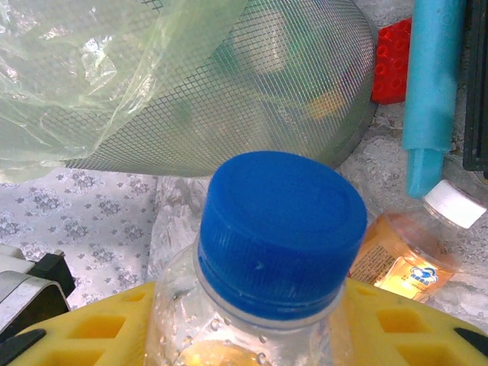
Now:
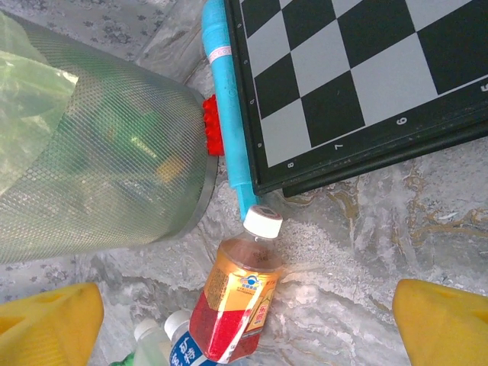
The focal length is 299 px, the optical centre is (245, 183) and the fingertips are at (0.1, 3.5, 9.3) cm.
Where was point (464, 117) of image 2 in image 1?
out of view
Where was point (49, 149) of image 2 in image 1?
[223, 47]
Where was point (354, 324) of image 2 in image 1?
out of view
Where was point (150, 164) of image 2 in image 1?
[309, 93]
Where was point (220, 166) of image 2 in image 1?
[377, 117]
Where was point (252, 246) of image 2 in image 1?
[432, 230]
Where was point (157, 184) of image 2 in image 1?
[309, 119]
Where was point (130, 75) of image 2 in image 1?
out of view
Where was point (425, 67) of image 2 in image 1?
out of view
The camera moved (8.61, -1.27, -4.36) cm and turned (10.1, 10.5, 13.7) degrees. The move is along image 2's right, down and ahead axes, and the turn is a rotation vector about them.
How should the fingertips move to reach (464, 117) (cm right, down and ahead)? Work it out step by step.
Same point in image 1: out of view, so can't triangulate
Depth: about 14.5 cm
Right of the camera: about 10.8 cm
Down from the camera: about -3.3 cm
Offset = (right, down, depth) - fingertips = (10.8, -3.3, 14.5) - (0.1, 3.5, 9.3) = (10.7, -6.8, 5.2) cm
Between the fingers? no
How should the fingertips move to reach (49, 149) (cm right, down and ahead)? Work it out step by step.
Same point in image 1: (223, 47)
Lens distortion: small
Without the rotation = (223, 47) rotated by (-10.1, -10.5, -13.7) degrees = (145, 117)
Parallax in x = 145 - 49 = 96 px
Pixels from centre = 145 - 245 = -100 px
Depth = (focal length * move right - pixels from centre * move ahead) / parallax = (299 * 8.61 - (-100) * (-4.36)) / 96 = (2574.39 - 436) / 96 = 2138.39 / 96 = 22.3 cm
Right of the camera: about -14.8 cm
Down from the camera: about -2.5 cm
Offset = (right, down, depth) - fingertips = (-14.8, -2.5, 22.3) - (0.1, 3.5, 9.3) = (-14.9, -6.0, 13.0) cm
Between the fingers? no
